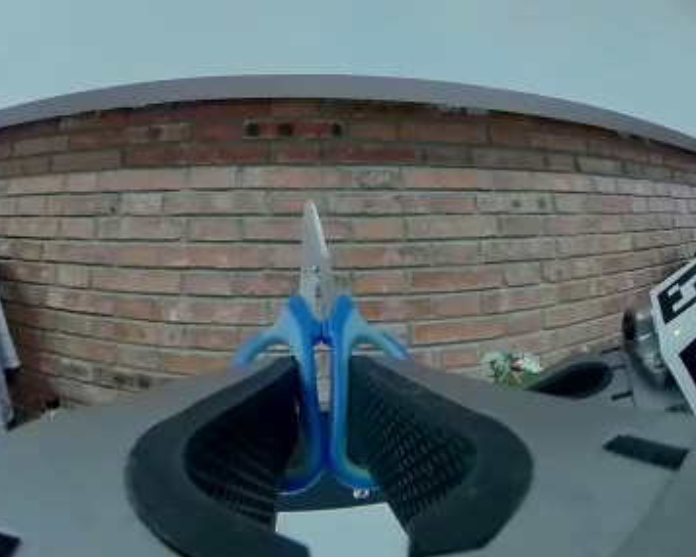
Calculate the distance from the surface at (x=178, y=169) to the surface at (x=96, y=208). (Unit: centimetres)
24.4 cm
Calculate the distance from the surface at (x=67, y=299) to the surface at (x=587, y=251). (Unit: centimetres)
141.3 cm
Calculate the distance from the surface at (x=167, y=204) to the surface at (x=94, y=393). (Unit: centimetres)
53.0 cm
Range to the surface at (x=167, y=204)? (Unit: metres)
0.591 m
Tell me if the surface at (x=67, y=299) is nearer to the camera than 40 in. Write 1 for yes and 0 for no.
1
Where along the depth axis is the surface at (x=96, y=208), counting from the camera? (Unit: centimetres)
56.8 cm
